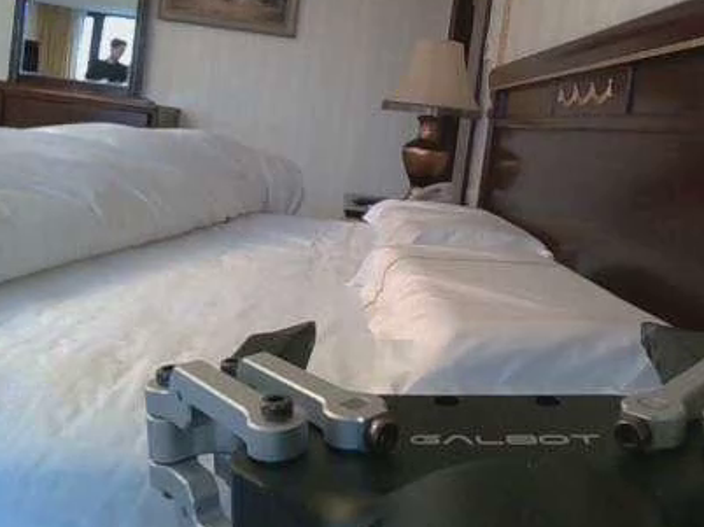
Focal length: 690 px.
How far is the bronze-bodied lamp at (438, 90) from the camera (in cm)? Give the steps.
Actual size ≈ 56.6 cm
Opposite edges: (403, 162), (462, 44)
Size in pixels = √((462 − 403)² + (162 − 44)²) = 132 px
Depth = focal length × actual size ÷ size in pixels = 690 × 56.6 ÷ 132 = 295.9 cm
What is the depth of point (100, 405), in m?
0.73
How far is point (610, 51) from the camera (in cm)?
147.7
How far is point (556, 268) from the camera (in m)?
1.29
